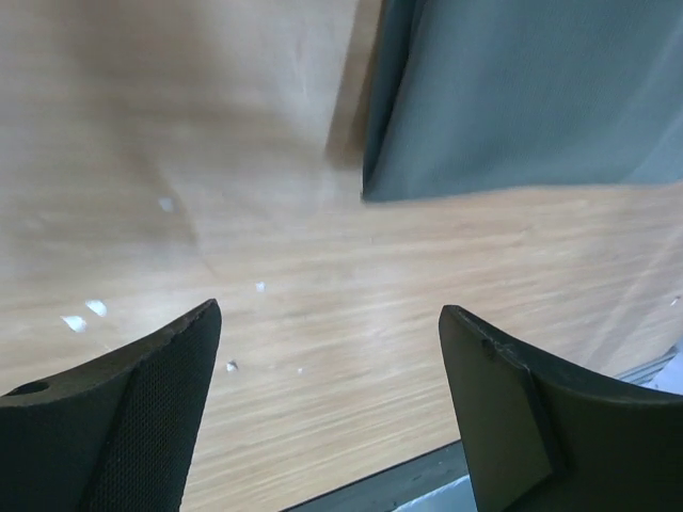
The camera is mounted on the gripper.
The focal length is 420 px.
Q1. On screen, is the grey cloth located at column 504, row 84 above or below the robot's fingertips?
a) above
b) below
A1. a

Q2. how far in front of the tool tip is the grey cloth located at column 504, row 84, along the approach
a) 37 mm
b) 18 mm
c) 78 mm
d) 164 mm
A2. c

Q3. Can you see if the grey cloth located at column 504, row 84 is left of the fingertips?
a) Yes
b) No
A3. b

